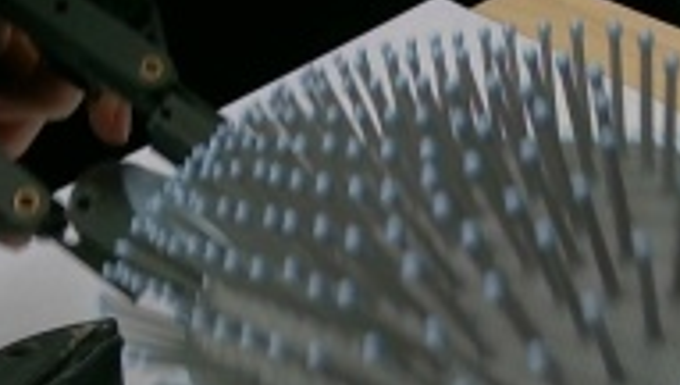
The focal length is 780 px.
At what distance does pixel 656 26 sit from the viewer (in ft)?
1.848

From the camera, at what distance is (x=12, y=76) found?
0.220 metres

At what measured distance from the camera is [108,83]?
194 mm

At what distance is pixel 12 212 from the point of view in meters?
0.174

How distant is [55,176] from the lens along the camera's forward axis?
0.603 metres

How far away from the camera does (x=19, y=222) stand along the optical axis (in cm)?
17.4

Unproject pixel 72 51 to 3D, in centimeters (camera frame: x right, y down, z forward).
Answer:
(-6.1, -3.2, 19.2)

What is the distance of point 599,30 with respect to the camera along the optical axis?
22.67 inches

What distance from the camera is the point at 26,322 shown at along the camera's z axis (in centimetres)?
45.6

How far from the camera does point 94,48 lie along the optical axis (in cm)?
18.9
